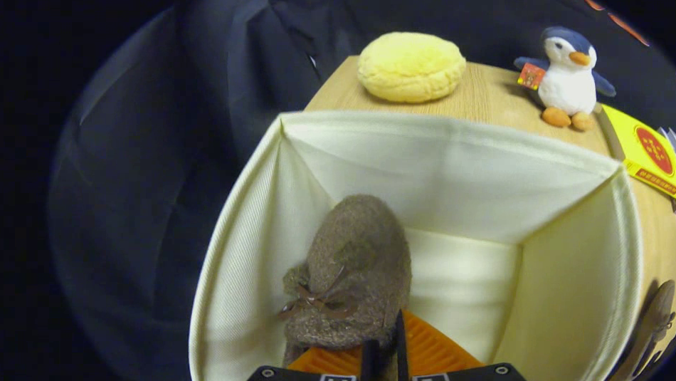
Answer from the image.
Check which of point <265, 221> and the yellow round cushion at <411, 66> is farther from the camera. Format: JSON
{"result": "yellow round cushion at <411, 66>"}
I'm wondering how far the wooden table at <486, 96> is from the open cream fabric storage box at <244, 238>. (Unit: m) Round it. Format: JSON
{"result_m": 0.42}
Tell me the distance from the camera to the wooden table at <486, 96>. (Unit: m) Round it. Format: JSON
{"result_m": 0.32}
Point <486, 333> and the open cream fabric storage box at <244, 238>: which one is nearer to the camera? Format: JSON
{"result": "open cream fabric storage box at <244, 238>"}
